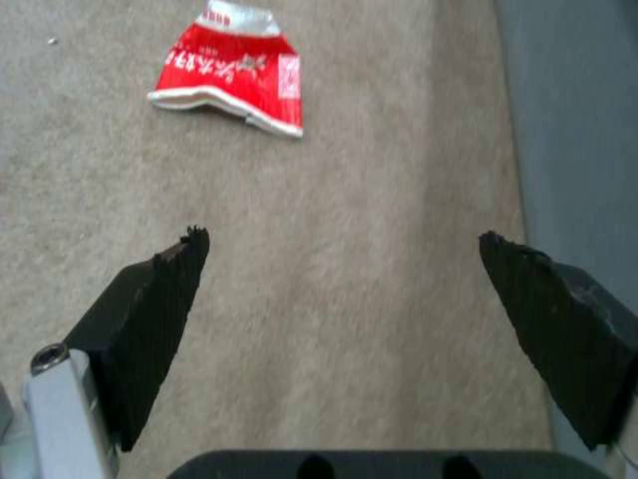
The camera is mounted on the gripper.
The distance from the camera to point 527,133 comes out to 0.424 m.
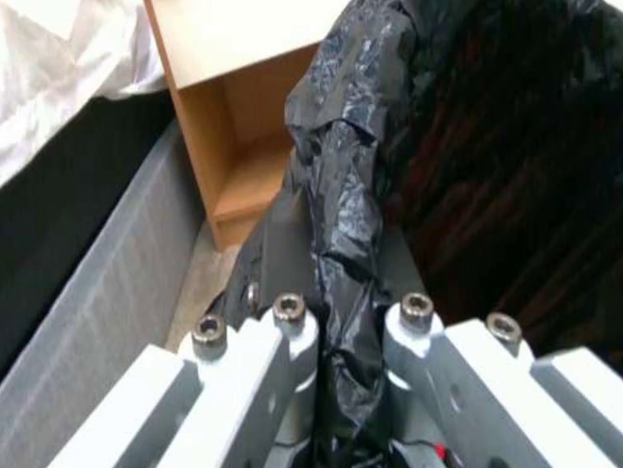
The distance from the camera to point 231,181 comes out to 0.932 m.
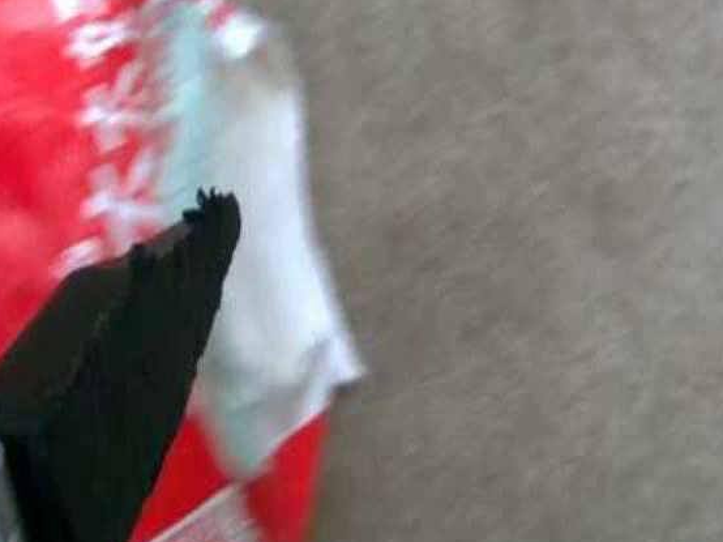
The distance from the camera to point 641,21 comes out to 0.258 m.
